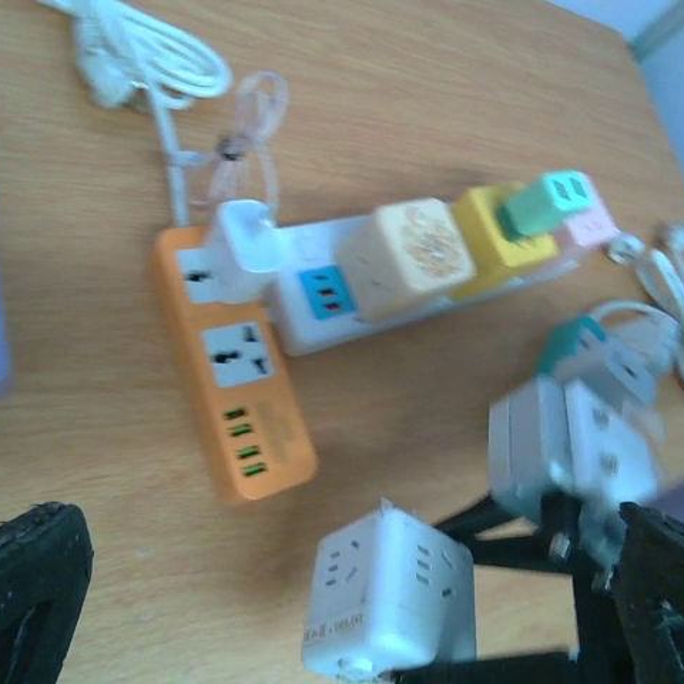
**True or false: from the camera, it is false that the white plug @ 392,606 is right of the orange power strip?**
false

**Should a stitched panorama frame go on the left or right edge to reveal more space on the orange power strip's side of the gripper?**
left

**Taking the top-left corner as the origin, which would have the maximum y pixel coordinate, the orange power strip or the white plug?**
the white plug

**If the items were listed from top to bottom as they appear in the image, would the orange power strip come after the white plug?**
no

**A rope from the camera is just long enough to reach the cream cube @ 408,257. Would it reach the white plug too?**
yes

